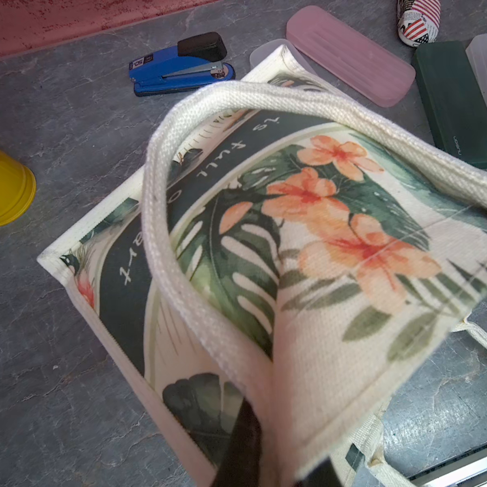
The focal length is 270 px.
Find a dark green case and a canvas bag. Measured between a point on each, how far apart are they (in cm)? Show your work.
Dark green case: at (456, 110), depth ≈ 38.1 cm
Canvas bag: at (270, 227), depth ≈ 10.8 cm
Offset across the image ≈ 30.6 cm
Depth offset = 38.1 − 10.8 = 27.3 cm
Straight-line distance = √(offset across the image² + depth offset²) = √(30.6² + 27.3²) = 41.0 cm
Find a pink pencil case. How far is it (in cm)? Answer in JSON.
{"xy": [324, 37], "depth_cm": 43.5}
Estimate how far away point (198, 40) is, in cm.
38.5
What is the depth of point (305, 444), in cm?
6.6
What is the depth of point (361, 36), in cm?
43.1
